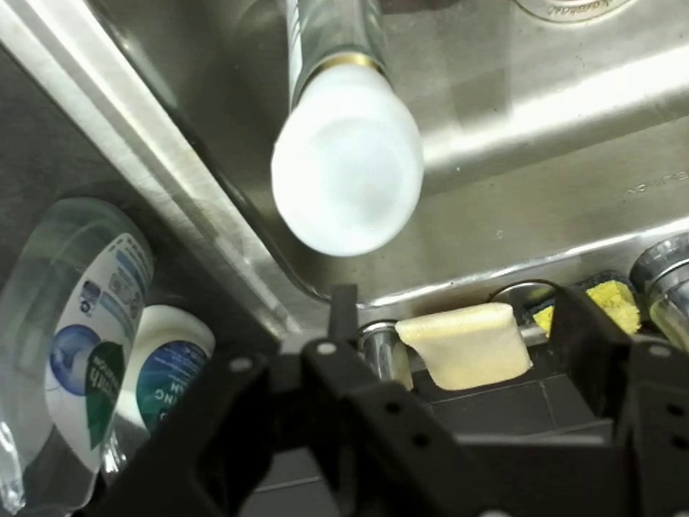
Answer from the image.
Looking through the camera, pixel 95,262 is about 25.9 cm away.
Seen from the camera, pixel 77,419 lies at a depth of 22.2 cm.
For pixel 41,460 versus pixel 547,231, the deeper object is pixel 547,231.
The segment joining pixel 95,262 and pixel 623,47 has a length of 36.4 cm.
